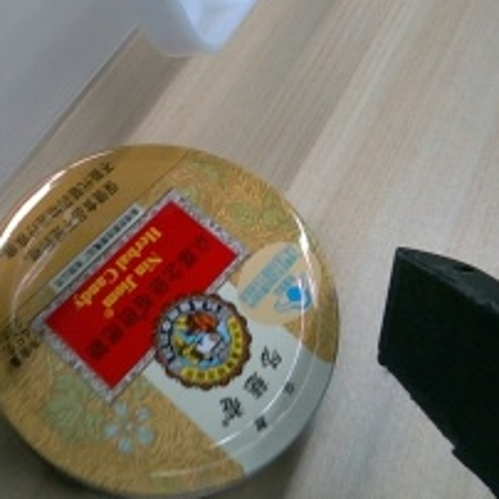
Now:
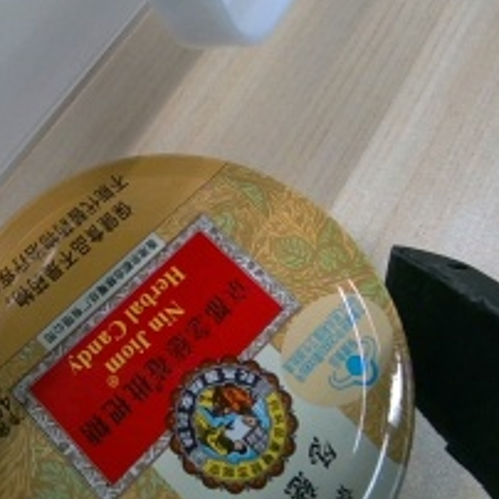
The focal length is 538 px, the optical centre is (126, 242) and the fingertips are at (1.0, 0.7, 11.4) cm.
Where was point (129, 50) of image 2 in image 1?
[121, 68]
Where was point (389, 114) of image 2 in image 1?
[331, 118]
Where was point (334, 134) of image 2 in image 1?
[288, 134]
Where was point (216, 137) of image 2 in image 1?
[193, 135]
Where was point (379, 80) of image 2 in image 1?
[323, 91]
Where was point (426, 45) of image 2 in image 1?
[361, 63]
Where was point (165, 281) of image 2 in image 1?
[146, 239]
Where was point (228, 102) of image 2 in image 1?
[201, 109]
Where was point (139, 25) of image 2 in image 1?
[126, 51]
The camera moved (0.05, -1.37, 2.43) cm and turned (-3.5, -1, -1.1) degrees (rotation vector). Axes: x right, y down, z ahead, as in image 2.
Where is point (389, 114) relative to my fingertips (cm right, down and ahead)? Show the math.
Same point in image 1: (331, 118)
Lens distortion: small
Corrected for the turn = (331, 118) rotated by (3.5, 1, 1.1) degrees = (348, 86)
Disparity in x = 348 - 389 = -41 px
Pixels from centre = 348 - 126 = 222 px
Depth = (focal length * move right - pixels from centre * move ahead) / disparity = (538 * 0.05 - 222 * 2.43) / (-41) = (26.9 - 539.46) / (-41) = -512.56 / (-41) = 12.5 cm
Right of the camera = (x - centre x) * depth / focal length = (389 - 126) * 12.5 / 538 = 6.1 cm
Down from the camera = (y - centre y) * depth / focal length = (114 - 242) * 12.5 / 538 = -3.0 cm
Offset = (right, down, depth) - fingertips = (6.1, -3.0, 12.5) - (1.0, 0.7, 11.4) = (5.1, -3.7, 1.1) cm
Would the fingertips close on that exact spot? no
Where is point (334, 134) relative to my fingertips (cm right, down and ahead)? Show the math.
Same point in image 1: (288, 134)
Lens distortion: small
Corrected for the turn = (288, 134) rotated by (3.5, 1, 1.1) degrees = (303, 102)
Disparity in y = 102 - 134 = -32 px
Pixels from centre = 102 - 242 = -140 px
Depth = (focal length * move down - pixels from centre * move ahead) / disparity = (538 * (-1.37) - (-140) * 2.43) / (-32) = (-737.06 - (-340.2)) / (-32) = -396.86 / (-32) = 12.4 cm
Right of the camera = (x - centre x) * depth / focal length = (334 - 126) * 12.4 / 538 = 4.8 cm
Down from the camera = (y - centre y) * depth / focal length = (134 - 242) * 12.4 / 538 = -2.5 cm
Offset = (right, down, depth) - fingertips = (4.8, -2.5, 12.4) - (1.0, 0.7, 11.4) = (3.8, -3.2, 1.0) cm
Would the fingertips close on that exact spot? no
